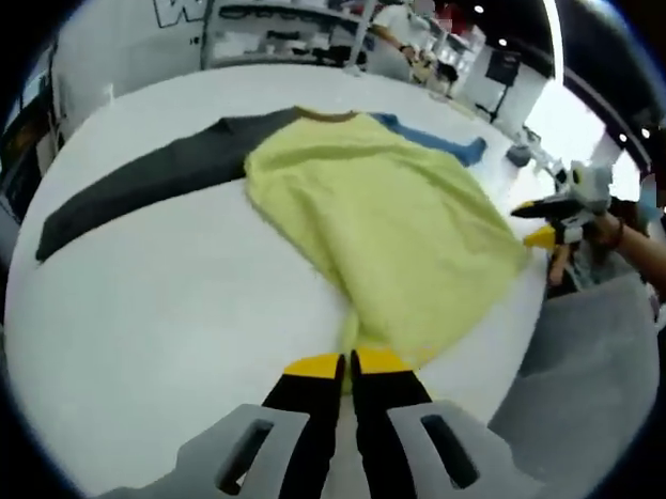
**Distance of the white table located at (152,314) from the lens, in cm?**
It's roughly 12.0 cm from the lens.

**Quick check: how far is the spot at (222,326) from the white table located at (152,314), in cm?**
5.9 cm

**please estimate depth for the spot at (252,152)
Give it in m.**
Somewhere near 0.236 m.

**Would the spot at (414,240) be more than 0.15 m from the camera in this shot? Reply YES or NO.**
YES.

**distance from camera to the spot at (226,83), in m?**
Its depth is about 0.456 m.

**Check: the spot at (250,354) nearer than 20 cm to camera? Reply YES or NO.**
YES.

